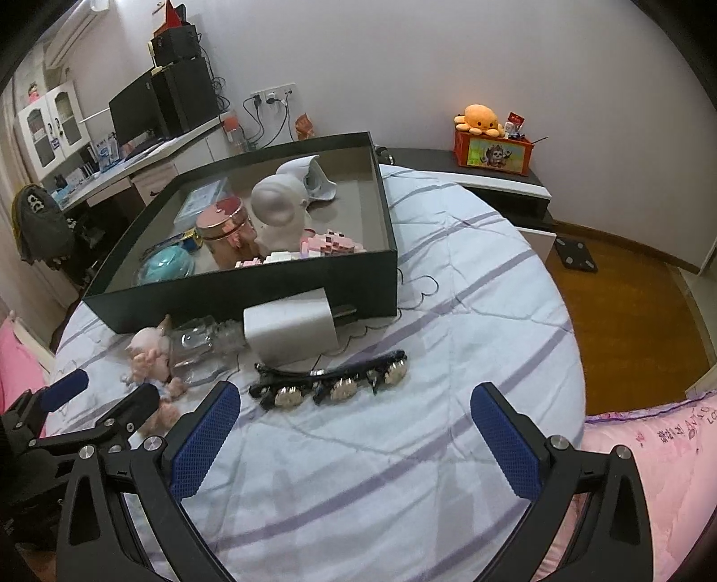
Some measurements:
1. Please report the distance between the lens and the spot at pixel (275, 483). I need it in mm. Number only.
119
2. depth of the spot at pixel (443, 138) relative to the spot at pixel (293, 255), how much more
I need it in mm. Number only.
895
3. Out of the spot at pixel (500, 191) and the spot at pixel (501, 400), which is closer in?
spot at pixel (501, 400)
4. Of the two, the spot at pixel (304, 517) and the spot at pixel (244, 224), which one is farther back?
spot at pixel (244, 224)
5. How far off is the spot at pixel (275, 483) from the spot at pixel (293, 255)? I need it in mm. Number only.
145
